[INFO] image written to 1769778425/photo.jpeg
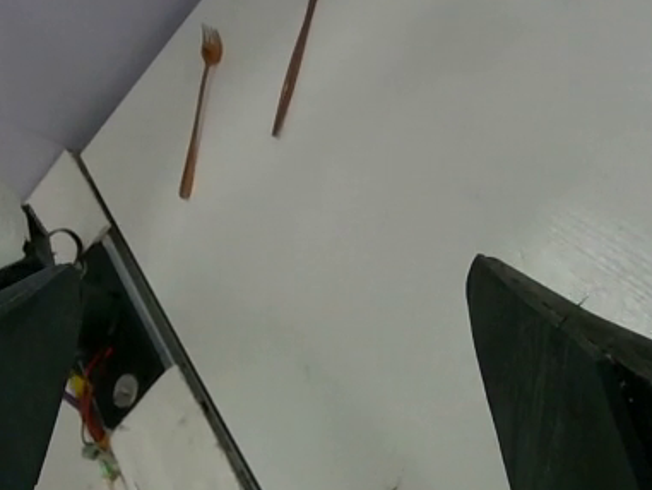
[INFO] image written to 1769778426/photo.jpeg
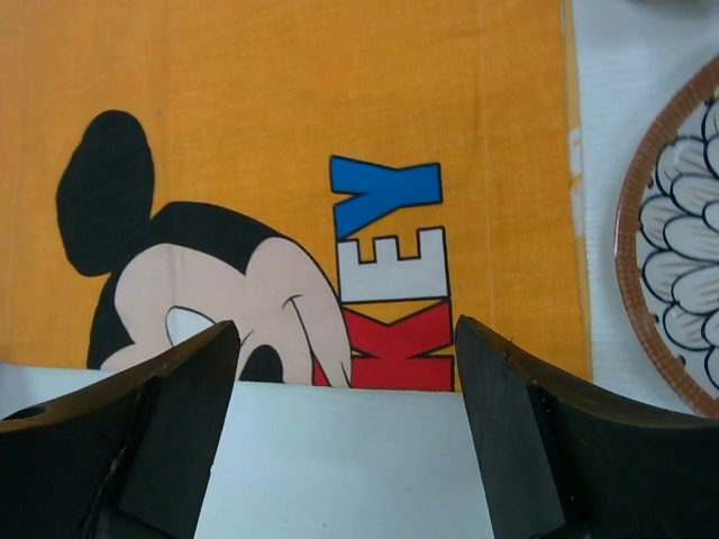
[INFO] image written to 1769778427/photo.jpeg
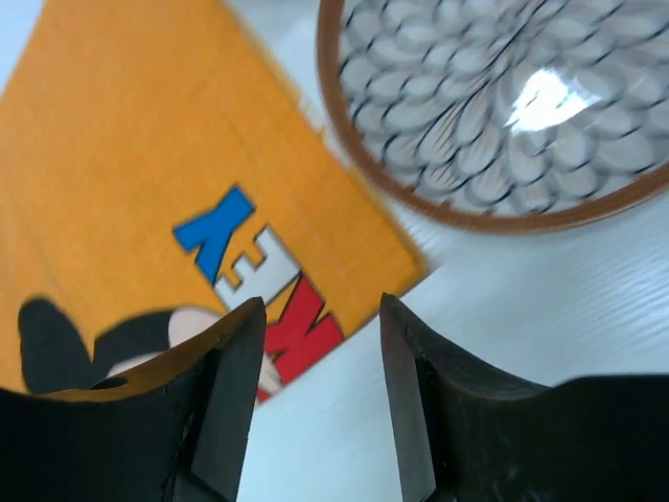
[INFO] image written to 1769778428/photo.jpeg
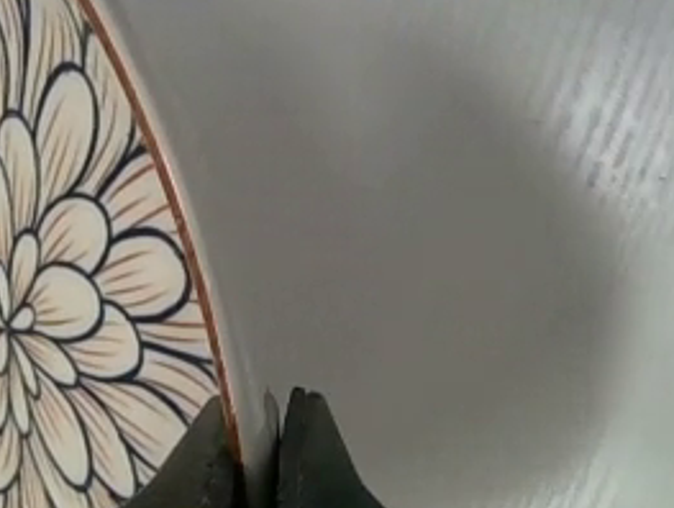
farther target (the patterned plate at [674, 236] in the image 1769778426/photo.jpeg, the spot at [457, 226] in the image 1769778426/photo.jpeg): the spot at [457, 226] in the image 1769778426/photo.jpeg
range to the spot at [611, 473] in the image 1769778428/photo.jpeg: 0.222 m
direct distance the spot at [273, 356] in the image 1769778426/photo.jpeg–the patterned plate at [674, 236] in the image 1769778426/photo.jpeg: 0.244 m
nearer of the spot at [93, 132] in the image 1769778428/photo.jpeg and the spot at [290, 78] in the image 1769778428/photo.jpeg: the spot at [93, 132] in the image 1769778428/photo.jpeg
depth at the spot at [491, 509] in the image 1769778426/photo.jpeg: 0.110 m
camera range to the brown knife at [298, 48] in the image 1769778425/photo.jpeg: 0.606 m
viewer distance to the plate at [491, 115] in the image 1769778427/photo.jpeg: 0.221 m
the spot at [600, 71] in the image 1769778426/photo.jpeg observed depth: 0.237 m
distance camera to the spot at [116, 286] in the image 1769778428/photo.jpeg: 0.178 m
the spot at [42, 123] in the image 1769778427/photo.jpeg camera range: 0.396 m
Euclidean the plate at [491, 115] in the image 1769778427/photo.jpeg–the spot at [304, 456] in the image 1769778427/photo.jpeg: 0.258 m
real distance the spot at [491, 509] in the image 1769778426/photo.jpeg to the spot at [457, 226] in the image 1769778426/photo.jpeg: 0.176 m
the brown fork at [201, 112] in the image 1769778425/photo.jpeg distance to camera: 0.664 m
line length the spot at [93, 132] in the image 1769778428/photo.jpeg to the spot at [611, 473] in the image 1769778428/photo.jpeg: 0.133 m
